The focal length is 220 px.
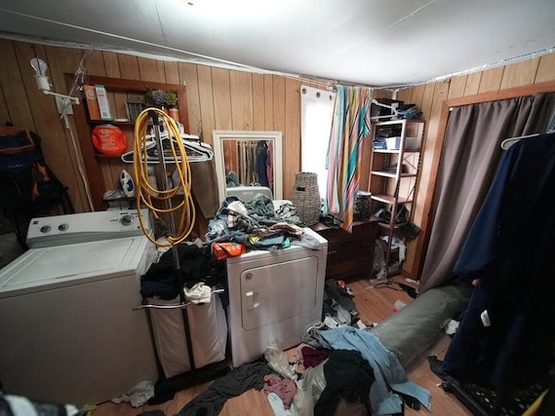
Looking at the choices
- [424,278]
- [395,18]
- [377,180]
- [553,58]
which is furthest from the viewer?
[377,180]

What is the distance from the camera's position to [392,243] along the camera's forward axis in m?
2.75

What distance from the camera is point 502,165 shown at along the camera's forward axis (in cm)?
94

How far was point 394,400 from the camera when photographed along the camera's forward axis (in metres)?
1.34

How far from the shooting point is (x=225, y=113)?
2082 millimetres

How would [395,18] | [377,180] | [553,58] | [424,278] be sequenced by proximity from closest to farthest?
[395,18] < [553,58] < [424,278] < [377,180]

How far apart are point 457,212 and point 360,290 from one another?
128cm

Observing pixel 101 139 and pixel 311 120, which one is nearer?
pixel 101 139

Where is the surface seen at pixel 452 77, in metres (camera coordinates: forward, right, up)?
(2.09, 1.69, 1.26)

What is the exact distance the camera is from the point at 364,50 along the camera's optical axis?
1.60m

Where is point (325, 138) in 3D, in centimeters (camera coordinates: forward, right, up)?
(249, 54, 77)

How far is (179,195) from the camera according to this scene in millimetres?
2086

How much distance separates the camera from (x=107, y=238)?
1.74 m

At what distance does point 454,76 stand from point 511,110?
2.13ft

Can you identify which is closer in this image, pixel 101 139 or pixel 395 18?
pixel 395 18

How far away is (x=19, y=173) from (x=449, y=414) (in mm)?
3217

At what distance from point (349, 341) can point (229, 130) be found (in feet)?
6.49

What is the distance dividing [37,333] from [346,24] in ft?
7.79

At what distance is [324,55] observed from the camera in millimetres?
1712

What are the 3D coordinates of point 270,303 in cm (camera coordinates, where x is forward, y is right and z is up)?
(165, -4, -70)

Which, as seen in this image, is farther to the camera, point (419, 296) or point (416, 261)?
point (416, 261)

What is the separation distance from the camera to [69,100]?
1.64 m

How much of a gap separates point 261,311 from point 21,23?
2313 millimetres
